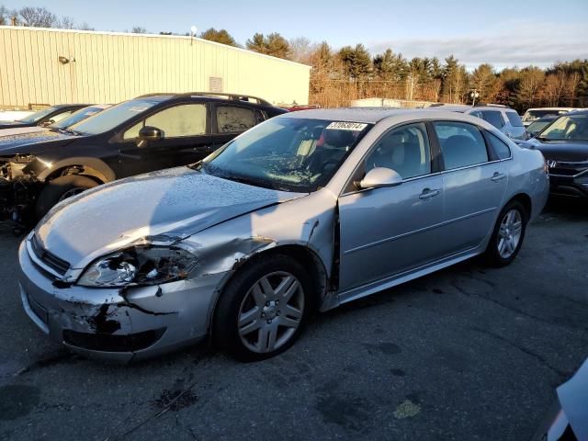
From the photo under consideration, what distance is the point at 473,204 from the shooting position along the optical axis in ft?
13.8

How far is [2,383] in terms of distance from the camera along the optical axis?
8.73ft

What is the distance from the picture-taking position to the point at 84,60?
26.0 metres

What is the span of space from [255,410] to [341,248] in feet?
3.92

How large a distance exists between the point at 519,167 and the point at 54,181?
480 cm

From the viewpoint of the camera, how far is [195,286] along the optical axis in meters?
2.59

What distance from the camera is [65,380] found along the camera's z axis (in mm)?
2709

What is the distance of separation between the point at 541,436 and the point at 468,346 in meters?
1.87

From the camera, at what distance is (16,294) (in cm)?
380

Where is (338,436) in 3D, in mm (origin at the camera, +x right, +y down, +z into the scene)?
(216, 1049, 2332)

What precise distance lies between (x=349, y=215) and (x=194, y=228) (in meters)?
1.08

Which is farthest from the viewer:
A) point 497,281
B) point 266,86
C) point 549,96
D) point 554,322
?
point 549,96

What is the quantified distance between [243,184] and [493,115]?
30.2ft

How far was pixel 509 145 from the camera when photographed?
4789 mm

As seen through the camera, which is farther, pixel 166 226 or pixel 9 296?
pixel 9 296

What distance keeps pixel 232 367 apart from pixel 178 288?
0.67m

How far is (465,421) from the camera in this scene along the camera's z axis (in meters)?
2.48

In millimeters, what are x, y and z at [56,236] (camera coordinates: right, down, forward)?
(-1435, 97, 2906)

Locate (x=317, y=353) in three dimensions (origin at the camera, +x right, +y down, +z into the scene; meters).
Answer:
(0.15, 0.86, 3.10)

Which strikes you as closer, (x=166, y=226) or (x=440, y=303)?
(x=166, y=226)

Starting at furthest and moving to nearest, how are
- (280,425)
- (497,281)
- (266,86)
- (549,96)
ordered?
(549,96)
(266,86)
(497,281)
(280,425)

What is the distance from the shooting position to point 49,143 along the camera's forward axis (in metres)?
5.25

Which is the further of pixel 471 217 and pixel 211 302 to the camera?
pixel 471 217
